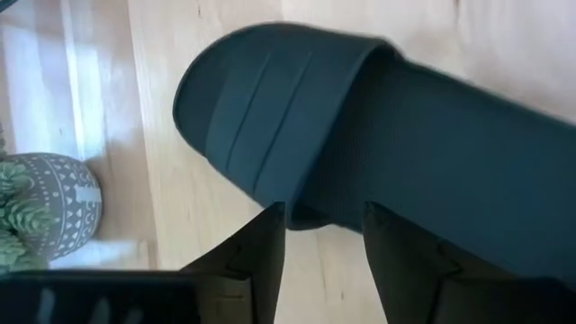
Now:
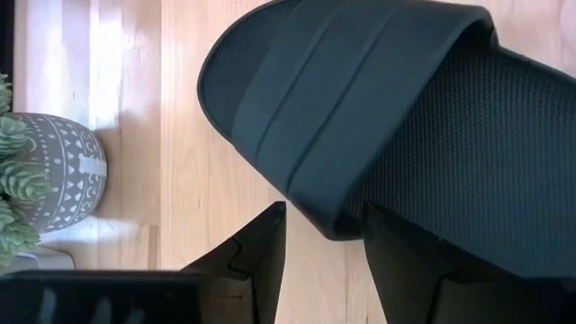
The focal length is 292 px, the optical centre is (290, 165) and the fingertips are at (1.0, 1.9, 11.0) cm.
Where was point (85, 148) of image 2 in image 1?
[79, 178]
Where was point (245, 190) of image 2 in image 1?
[226, 200]
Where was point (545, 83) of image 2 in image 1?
[447, 86]
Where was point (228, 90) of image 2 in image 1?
[198, 114]
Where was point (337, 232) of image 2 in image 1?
[297, 222]
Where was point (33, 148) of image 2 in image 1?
[32, 185]
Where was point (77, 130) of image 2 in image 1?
[70, 163]
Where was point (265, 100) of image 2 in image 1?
[229, 120]
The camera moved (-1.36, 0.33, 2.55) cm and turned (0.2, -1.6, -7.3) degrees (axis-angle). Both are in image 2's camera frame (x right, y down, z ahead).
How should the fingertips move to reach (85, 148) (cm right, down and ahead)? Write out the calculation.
Match in image 1: (79, 178)
Lens distortion: small
Without the rotation = (79, 178) rotated by (-0.2, 1.6, 7.3) degrees = (91, 153)
Parallax in x = 91 - 85 = 6 px, too small to triangulate
Depth by eye ~ 22.9 cm
Right of the camera = (x - centre x) * depth / focal length = (85 - 290) * 22.9 / 292 = -16.1 cm
Down from the camera = (y - centre y) * depth / focal length = (148 - 165) * 22.9 / 292 = -1.3 cm
Offset = (right, down, depth) - fingertips = (-16.1, -1.3, 22.9) - (1.0, 1.9, 11.0) = (-17.1, -3.2, 11.9) cm
Between the fingers? no
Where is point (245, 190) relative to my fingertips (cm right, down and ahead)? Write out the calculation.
Match in image 1: (226, 200)
Lens distortion: small, but the shift is too small to rely on once the turn is undone
Depth by eye ~ 17.7 cm
Right of the camera = (x - centre x) * depth / focal length = (245 - 290) * 17.7 / 292 = -2.7 cm
Down from the camera = (y - centre y) * depth / focal length = (190 - 165) * 17.7 / 292 = 1.5 cm
Offset = (right, down, depth) - fingertips = (-2.7, 1.5, 17.7) - (1.0, 1.9, 11.0) = (-3.7, -0.4, 6.7) cm
Between the fingers? no
